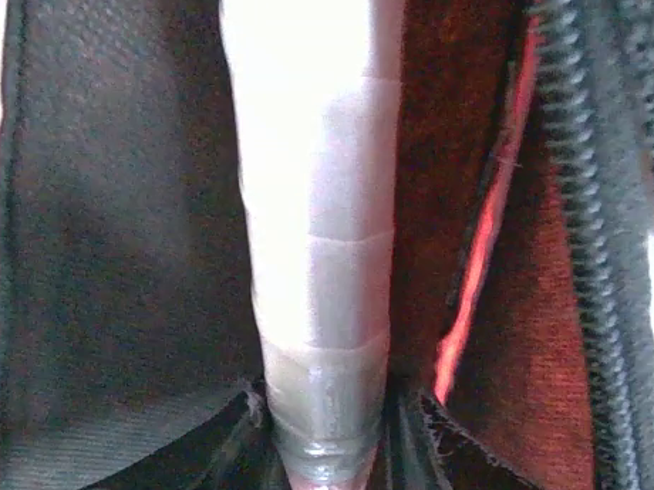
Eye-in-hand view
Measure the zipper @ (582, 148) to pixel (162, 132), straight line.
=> 7.7 centimetres.
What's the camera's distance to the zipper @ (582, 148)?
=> 7.9 centimetres.
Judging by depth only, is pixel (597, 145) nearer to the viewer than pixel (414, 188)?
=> Yes.
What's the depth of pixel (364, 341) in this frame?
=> 10.7 centimetres.
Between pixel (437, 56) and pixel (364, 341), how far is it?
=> 5.0 centimetres.
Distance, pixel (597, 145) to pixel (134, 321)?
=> 9.9 centimetres.
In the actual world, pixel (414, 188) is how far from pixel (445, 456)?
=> 4.7 centimetres.
